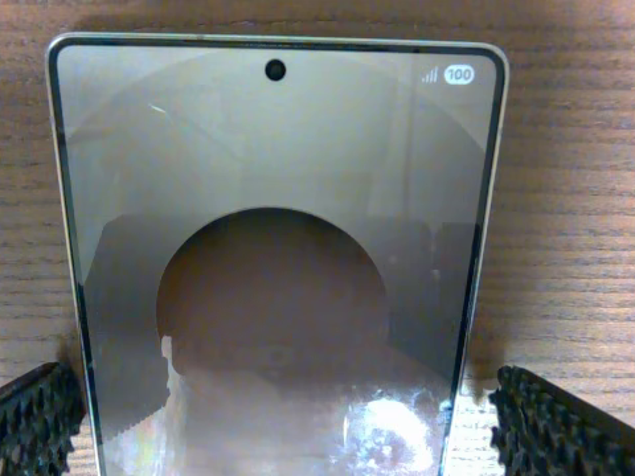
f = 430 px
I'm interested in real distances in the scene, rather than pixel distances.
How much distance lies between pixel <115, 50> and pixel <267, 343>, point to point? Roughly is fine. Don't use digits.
sixty-two millimetres
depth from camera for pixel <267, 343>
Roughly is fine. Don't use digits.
ninety millimetres
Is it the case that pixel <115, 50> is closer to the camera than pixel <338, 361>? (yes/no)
yes
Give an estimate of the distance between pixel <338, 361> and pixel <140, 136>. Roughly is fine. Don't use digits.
sixty millimetres
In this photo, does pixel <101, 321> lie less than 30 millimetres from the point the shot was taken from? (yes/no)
no
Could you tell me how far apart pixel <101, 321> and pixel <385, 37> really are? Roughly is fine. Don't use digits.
seventy-seven millimetres
